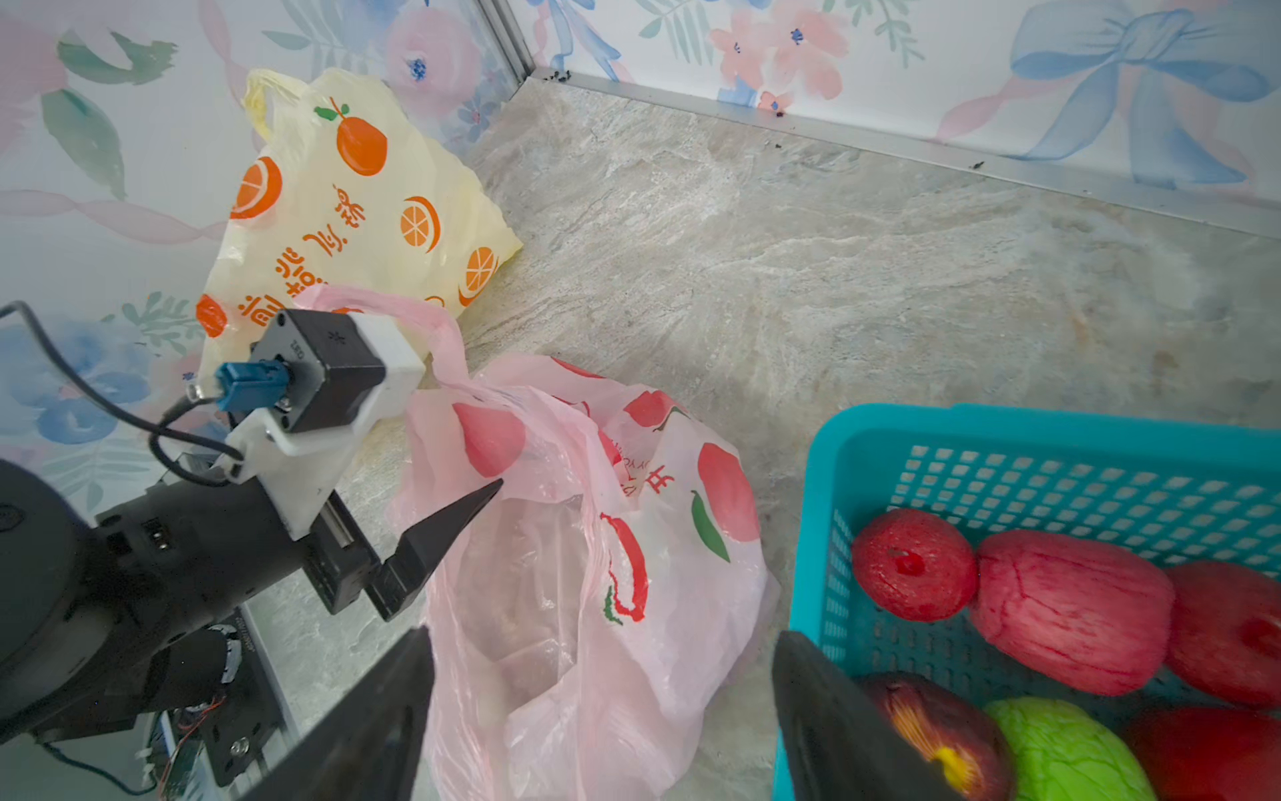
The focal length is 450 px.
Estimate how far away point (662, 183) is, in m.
0.50
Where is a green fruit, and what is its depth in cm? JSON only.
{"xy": [1074, 763], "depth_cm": 19.9}
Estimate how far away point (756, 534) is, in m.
0.25
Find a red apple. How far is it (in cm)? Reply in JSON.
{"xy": [954, 735], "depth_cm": 20.1}
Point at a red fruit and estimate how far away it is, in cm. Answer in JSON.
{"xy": [914, 557], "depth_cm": 25.3}
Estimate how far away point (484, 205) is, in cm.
45.3
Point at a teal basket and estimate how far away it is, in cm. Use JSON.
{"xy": [994, 468], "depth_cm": 23.4}
